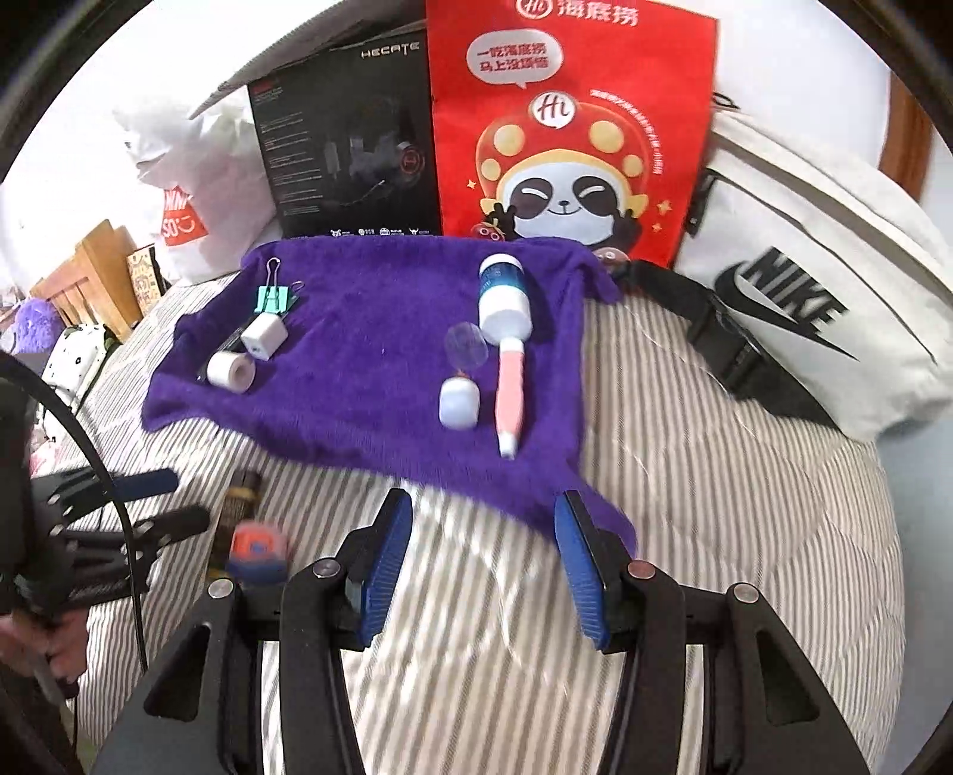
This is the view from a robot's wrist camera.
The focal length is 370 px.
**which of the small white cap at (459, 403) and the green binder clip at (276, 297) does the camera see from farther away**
the green binder clip

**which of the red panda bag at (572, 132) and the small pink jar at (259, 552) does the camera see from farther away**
the red panda bag

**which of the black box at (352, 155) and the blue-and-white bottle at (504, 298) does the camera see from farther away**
the black box

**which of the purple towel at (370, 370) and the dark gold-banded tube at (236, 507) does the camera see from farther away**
the purple towel

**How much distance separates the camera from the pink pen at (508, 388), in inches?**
approx. 8.8 in

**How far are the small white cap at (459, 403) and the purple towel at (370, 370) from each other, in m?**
approx. 0.084 m

